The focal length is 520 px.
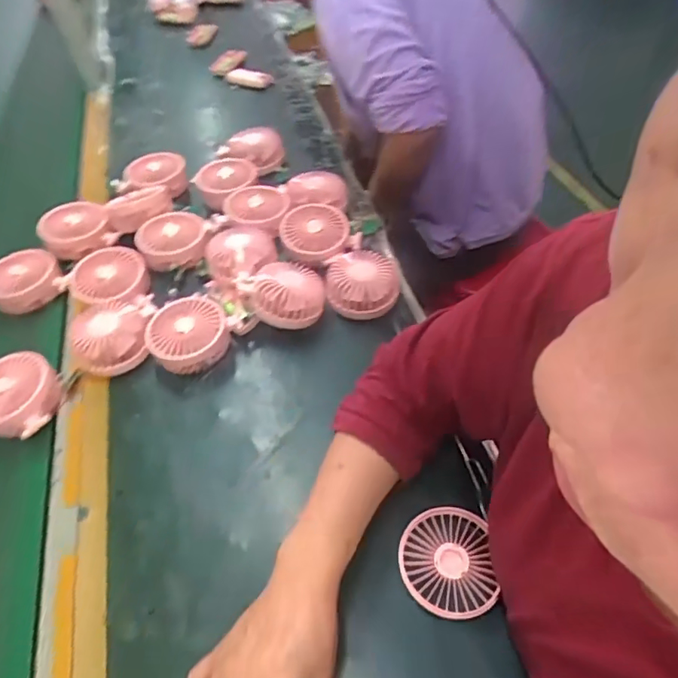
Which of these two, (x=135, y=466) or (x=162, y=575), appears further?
(x=135, y=466)

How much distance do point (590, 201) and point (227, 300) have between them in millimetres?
1483

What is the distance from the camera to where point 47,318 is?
67.9 centimetres

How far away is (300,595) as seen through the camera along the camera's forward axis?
367 mm

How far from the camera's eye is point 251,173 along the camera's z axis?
76.7 cm

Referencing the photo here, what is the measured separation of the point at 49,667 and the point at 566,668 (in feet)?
1.261

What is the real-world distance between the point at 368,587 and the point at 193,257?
441 millimetres

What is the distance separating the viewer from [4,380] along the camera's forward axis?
0.549 metres

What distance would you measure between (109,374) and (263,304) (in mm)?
190

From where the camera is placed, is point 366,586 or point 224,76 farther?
point 224,76

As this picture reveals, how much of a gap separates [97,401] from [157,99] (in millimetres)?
753

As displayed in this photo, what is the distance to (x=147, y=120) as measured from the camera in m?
1.049

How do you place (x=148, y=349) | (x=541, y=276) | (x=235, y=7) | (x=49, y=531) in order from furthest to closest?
(x=235, y=7)
(x=148, y=349)
(x=49, y=531)
(x=541, y=276)

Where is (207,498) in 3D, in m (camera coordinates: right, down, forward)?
(-0.124, 0.150, 0.489)

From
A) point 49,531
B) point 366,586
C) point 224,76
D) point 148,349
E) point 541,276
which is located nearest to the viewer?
point 541,276

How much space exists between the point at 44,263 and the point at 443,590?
0.625m

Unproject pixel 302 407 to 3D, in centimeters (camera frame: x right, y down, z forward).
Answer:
(-4.0, 7.4, 56.5)

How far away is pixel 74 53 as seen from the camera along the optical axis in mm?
1060

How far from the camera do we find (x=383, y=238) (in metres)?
0.731

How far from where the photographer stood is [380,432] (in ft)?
1.438

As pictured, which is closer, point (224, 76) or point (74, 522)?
point (74, 522)

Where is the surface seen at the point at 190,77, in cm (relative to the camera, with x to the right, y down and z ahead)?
(-30.5, -54.0, 106.9)

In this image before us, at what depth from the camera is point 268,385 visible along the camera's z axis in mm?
581
